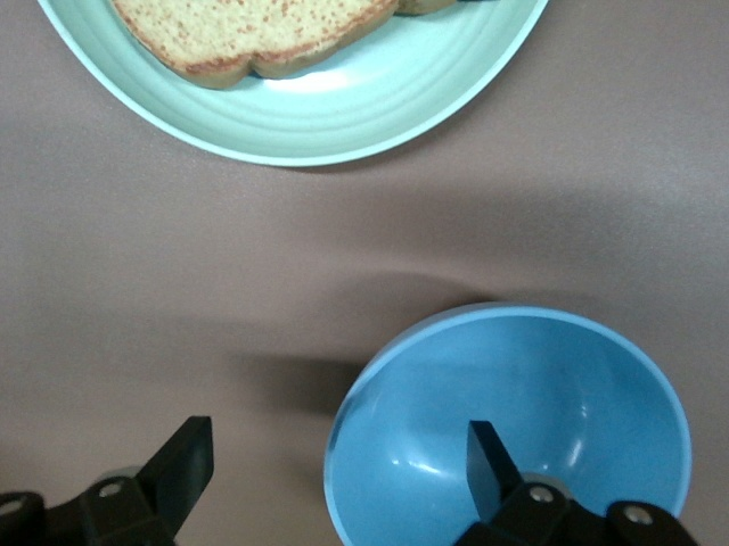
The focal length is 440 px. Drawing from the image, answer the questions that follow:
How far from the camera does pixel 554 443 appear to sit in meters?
0.208

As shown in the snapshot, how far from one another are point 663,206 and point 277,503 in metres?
0.238

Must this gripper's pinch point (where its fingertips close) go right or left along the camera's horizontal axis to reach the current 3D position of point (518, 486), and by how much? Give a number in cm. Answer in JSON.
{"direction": "right", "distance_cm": 4.9}

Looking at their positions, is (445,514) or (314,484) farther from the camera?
(314,484)

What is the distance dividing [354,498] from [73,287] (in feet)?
0.536

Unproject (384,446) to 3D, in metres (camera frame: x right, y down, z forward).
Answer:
(0.008, 0.079, 0.206)

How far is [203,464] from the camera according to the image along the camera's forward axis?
0.143 meters

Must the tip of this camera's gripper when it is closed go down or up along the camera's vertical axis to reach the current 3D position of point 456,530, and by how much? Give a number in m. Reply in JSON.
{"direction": "down", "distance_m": 0.055}

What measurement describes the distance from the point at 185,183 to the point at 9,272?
0.320ft

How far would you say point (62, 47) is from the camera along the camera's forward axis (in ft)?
0.608

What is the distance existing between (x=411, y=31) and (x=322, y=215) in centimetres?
8.3

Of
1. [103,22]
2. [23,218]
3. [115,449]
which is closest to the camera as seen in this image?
[103,22]

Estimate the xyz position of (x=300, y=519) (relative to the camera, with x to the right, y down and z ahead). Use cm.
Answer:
(-3.7, 13.0, 23.5)

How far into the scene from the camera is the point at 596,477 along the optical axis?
19.2 cm

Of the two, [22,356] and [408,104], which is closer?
[408,104]

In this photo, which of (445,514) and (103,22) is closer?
(103,22)

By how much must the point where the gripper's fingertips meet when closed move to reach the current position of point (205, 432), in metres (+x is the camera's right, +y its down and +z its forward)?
(-0.043, -0.011, -0.019)

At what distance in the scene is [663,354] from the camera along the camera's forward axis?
0.687ft

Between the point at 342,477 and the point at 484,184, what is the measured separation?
13.7cm

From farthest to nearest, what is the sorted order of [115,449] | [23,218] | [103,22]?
[115,449] → [23,218] → [103,22]

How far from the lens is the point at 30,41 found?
0.185 metres

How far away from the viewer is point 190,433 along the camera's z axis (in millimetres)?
136

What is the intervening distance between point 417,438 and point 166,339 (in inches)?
5.14

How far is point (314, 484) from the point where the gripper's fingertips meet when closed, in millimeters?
83

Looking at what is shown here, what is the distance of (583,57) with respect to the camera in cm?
18.1

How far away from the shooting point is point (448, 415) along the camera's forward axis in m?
0.213

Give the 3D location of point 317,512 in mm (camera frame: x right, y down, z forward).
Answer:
(-27, 125, 234)
